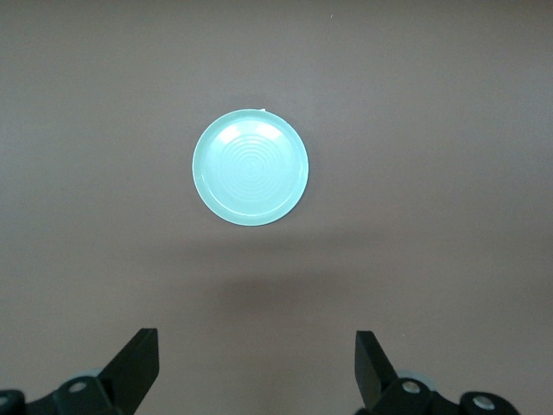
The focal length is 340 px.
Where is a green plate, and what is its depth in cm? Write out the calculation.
Pixel: (250, 167)
Edges: (250, 109), (250, 226)
Size in pixels = 226 − 109 = 117 px
Actual size ≈ 18.6 cm
Depth = focal length × actual size ÷ size in pixels = 340 × 18.6 ÷ 117 = 54.1 cm
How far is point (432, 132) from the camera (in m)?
0.541
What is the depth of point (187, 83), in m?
0.527
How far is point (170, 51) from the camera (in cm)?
52.0
